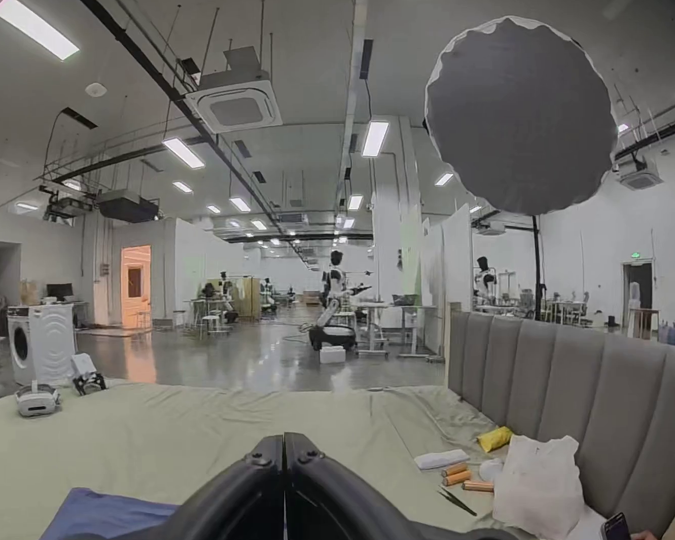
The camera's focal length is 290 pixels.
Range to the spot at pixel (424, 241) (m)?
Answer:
Somewhere near 4.461 metres.
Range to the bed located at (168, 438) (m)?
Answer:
Somewhere near 0.643 metres.
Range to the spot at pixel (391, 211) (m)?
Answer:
Somewhere near 6.540 metres.
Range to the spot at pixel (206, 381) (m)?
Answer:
Somewhere near 2.721 metres.
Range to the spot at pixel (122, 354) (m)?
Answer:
Somewhere near 3.557 metres.
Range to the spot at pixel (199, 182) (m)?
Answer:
Somewhere near 7.553 metres.
